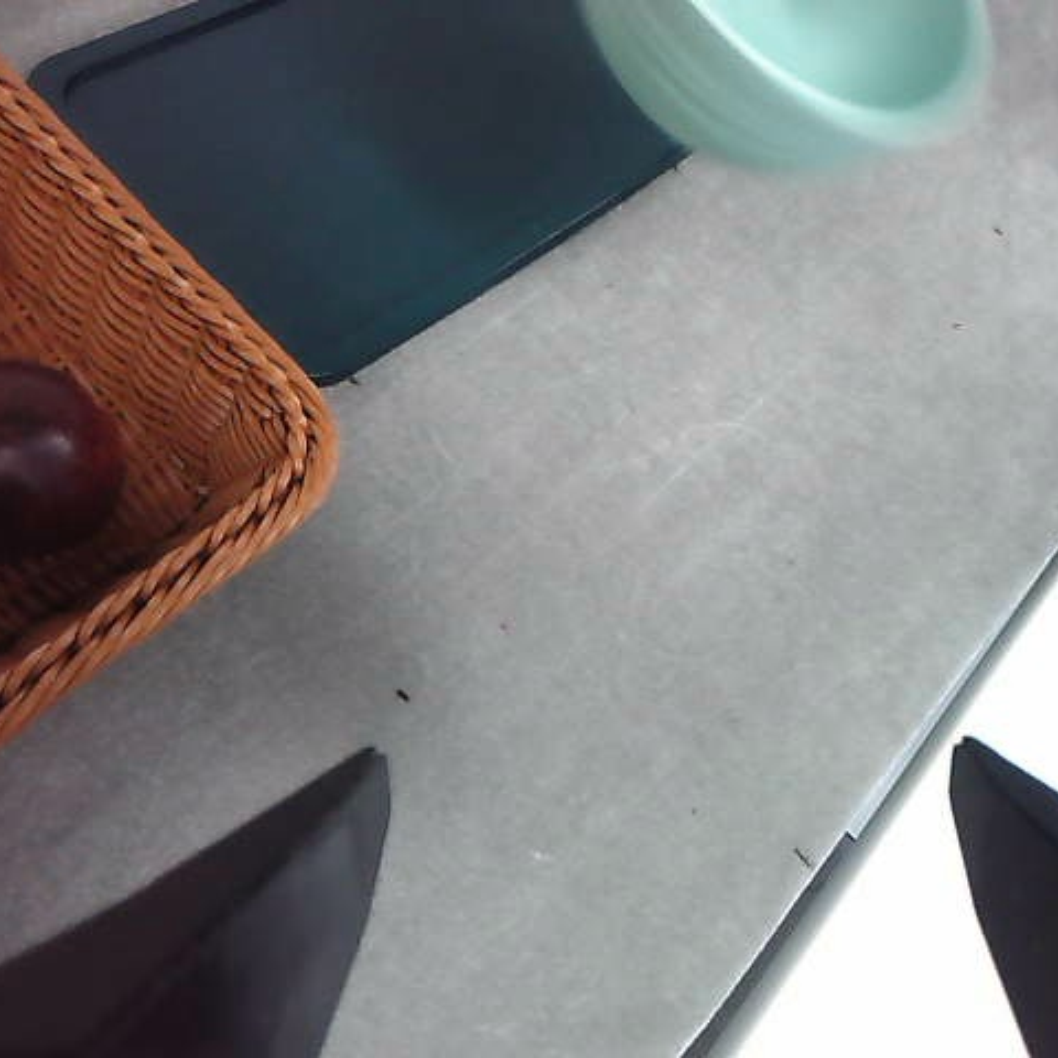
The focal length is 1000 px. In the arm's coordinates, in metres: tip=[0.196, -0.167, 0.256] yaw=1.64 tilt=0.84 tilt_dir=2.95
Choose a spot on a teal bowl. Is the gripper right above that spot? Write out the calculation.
Teal bowl: pixel (761, 82)
Going straight down, the gripper lands at: (477, 923)
Gap right in the picture ≈ 0.044 m
Gap up in the picture ≈ 0.207 m
Picture right, in the arm's axes = (cos(yaw), sin(yaw)) = (cos(1.64), sin(1.64)) = (-0.069, 0.998)
Picture up, in the arm's axes = (-sin(yaw), cos(yaw)) = (-0.998, -0.069)
Move = gap right · picture right + gap up · picture up = 0.044 · (-0.069, 0.998) + 0.207 · (-0.998, -0.069) = (-0.210, 0.030) m
Target = tip + move = (0.196, -0.167) + (-0.210, 0.030) = (-0.014, -0.137) m
Length of the move = √((-0.210)² + 0.030²) = 0.212 m
Lined up (within 0.02 m)? 0.212 ≥ 0.02, so no
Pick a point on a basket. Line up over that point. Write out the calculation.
Basket: pixel (71, 281)
Going straight down, the gripper lands at: (477, 923)
Gap right in the picture ≈ -0.150 m
Gap up in the picture ≈ 0.188 m
Picture right, in the arm's axes = (cos(yaw), sin(yaw)) = (cos(1.64), sin(1.64)) = (-0.069, 0.998)
Picture up, in the arm's axes = (-sin(yaw), cos(yaw)) = (-0.998, -0.069)
Move = gap right · picture right + gap up · picture up = -0.150 · (-0.069, 0.998) + 0.188 · (-0.998, -0.069) = (-0.177, -0.163) m
Target = tip + move = (0.196, -0.167) + (-0.177, -0.163) = (0.019, -0.330) m
Length of the move = √((-0.177)² + (-0.163)²) = 0.241 m
Lined up to begin with (within 0.02 m)? 0.241 ≥ 0.02, so no
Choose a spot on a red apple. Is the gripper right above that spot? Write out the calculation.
Red apple: pixel (36, 450)
Going straight down, the gripper lands at: (477, 923)
Gap right in the picture ≈ -0.139 m
Gap up in the picture ≈ 0.117 m
Picture right, in the arm's axes = (cos(yaw), sin(yaw)) = (cos(1.64), sin(1.64)) = (-0.069, 0.998)
Picture up, in the arm's axes = (-sin(yaw), cos(yaw)) = (-0.998, -0.069)
Move = gap right · picture right + gap up · picture up = -0.139 · (-0.069, 0.998) + 0.117 · (-0.998, -0.069) = (-0.107, -0.147) m
Target = tip + move = (0.196, -0.167) + (-0.107, -0.147) = (0.089, -0.314) m
Length of the move = √((-0.107)² + (-0.147)²) = 0.182 m
Lined up (within 0.02 m)? 0.182 ≥ 0.02, so no
